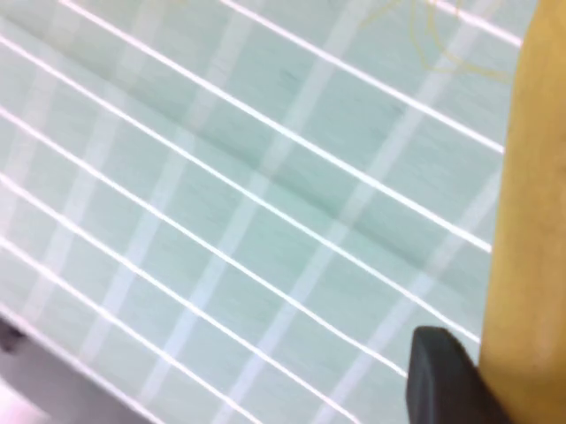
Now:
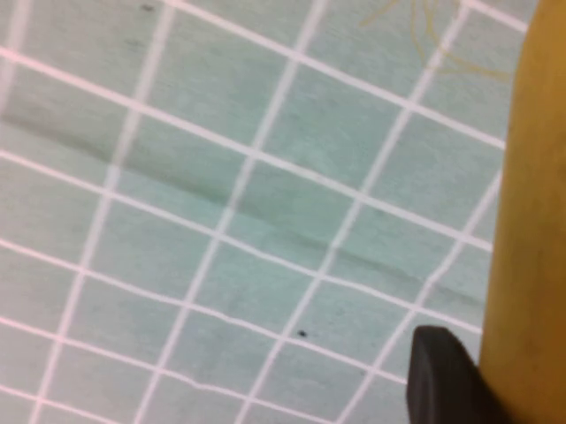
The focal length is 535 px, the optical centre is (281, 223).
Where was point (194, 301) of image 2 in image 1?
[381, 353]
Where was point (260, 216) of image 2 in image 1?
[457, 291]
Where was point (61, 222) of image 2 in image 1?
[291, 261]
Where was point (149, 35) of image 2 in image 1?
[394, 129]
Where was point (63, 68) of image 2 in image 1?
[323, 146]
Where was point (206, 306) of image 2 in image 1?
[391, 361]
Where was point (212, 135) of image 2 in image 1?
[428, 213]
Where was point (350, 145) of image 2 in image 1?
hidden
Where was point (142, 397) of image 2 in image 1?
out of view
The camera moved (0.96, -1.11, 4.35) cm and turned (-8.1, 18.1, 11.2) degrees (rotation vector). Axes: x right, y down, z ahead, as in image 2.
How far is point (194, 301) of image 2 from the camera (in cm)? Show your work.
In image 1: (381, 353)
Lens distortion: small
Corrected for the turn = (381, 353) rotated by (8.1, -18.1, -11.2) degrees = (226, 269)
Disparity in x = 226 - 194 = 32 px
Pixels from centre = 226 - 281 = -55 px
Depth = (focal length · move right - pixels from centre · move ahead) / disparity = (535 · 0.96 - (-55) · 4.35) / 32 = (513.6 - (-239.25)) / 32 = 752.85 / 32 = 23.5 cm
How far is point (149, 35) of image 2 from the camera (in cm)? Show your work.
In image 1: (394, 129)
Lens distortion: small
Corrected for the turn = (394, 129) rotated by (8.1, -18.1, -11.2) degrees = (196, 46)
Disparity in x = 196 - 149 = 47 px
Pixels from centre = 196 - 281 = -85 px
Depth = (focal length · move right - pixels from centre · move ahead) / disparity = (535 · 0.96 - (-85) · 4.35) / 47 = (513.6 - (-369.75)) / 47 = 883.35 / 47 = 18.8 cm
